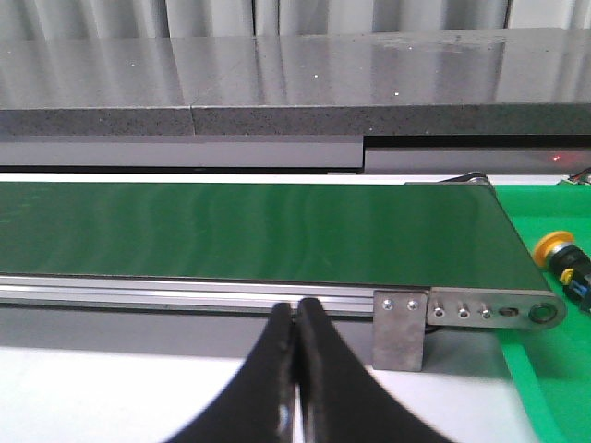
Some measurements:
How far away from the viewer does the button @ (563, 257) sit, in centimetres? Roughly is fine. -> about 35 centimeters
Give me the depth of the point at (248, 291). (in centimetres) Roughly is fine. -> about 29 centimeters
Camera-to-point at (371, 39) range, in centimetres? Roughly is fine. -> about 91 centimeters
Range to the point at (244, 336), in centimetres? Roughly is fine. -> about 34 centimeters
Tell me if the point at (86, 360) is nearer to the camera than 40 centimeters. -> yes
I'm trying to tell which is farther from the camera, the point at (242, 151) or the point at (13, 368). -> the point at (242, 151)
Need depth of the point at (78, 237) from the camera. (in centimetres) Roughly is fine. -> about 34 centimeters
